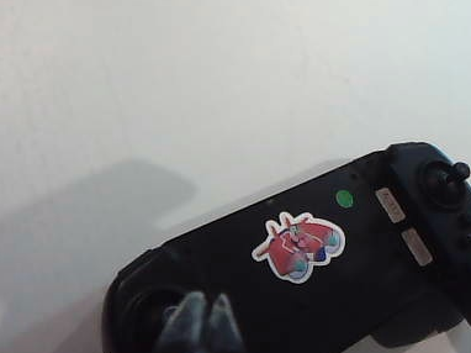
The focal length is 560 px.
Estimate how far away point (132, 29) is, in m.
0.330
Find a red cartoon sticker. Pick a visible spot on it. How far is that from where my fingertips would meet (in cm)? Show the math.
Where the fingertips would meet: at (205, 321), depth ≈ 9.5 cm
Red cartoon sticker: at (303, 242), depth ≈ 27.9 cm
Ahead = object depth − fingertip depth = 27.9 − 9.5 = 18.4 cm
Right of the fingertips ≈ 3.1 cm
Down from the fingertips ≈ 3.5 cm
Total distance = √(ahead² + right² + down²) = √(18.4² + 3.1² + 3.5²) = 19.0 cm
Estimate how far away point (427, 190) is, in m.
0.308
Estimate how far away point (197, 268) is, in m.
0.252
